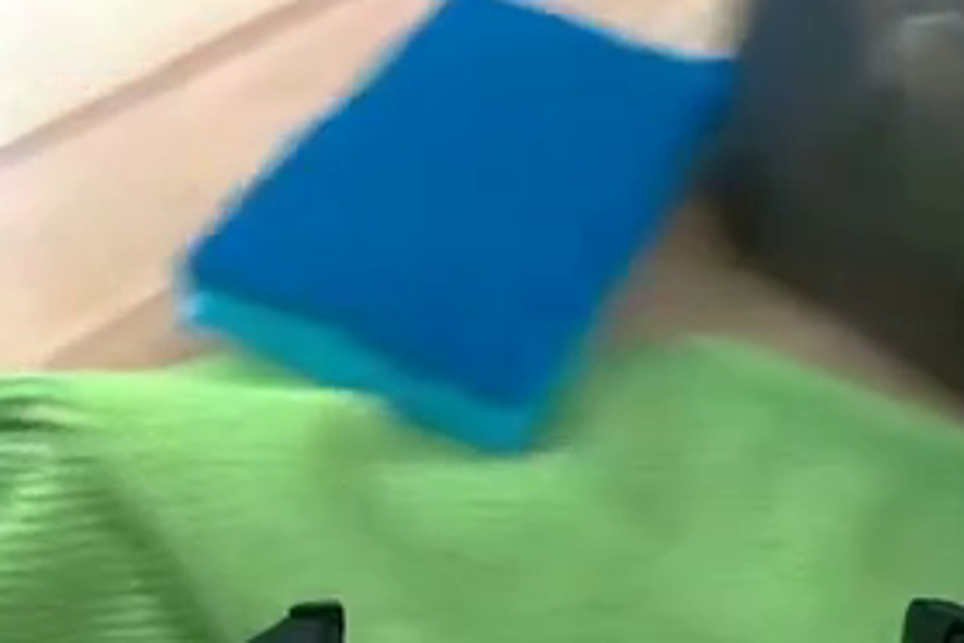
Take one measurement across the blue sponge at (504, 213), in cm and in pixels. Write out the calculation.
Physical size ≈ 6.2 cm
Opposite edges: (315, 125), (628, 271)
Apparent size = √((628 - 315)² + (271 - 125)²) = 345 px
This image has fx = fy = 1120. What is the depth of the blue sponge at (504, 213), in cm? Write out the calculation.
Distance from the camera = focal length × physical size / apparent size = 1120 × 6.2 / 345 = 20.1 cm
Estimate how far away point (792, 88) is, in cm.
19.3
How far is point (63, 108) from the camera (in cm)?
22.8
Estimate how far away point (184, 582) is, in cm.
13.6
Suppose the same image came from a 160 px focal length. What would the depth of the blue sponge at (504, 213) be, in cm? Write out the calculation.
Distance from the camera = focal length × physical size / apparent size = 160 × 6.2 / 345 = 2.9 cm
